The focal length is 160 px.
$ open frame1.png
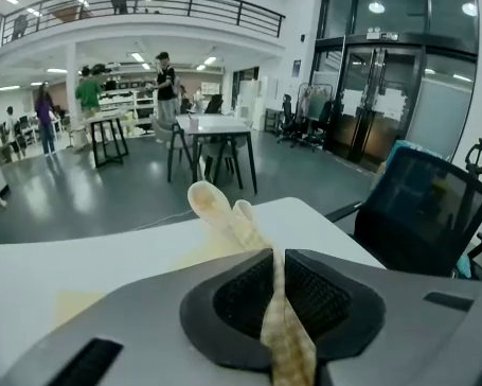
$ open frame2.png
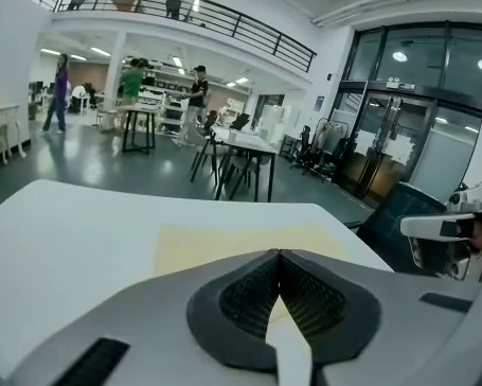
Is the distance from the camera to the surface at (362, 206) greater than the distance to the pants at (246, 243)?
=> yes
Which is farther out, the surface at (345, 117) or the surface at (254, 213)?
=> I'd go with the surface at (345, 117).
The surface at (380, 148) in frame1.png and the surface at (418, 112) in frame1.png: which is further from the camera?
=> The surface at (380, 148) in frame1.png is deeper.
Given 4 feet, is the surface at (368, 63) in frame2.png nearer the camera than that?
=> no
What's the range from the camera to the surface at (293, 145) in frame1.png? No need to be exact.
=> Close to 11 feet.
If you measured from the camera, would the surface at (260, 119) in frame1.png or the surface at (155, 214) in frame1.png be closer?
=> That would be the surface at (155, 214) in frame1.png.
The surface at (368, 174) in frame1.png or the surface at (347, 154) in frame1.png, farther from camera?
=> the surface at (347, 154) in frame1.png
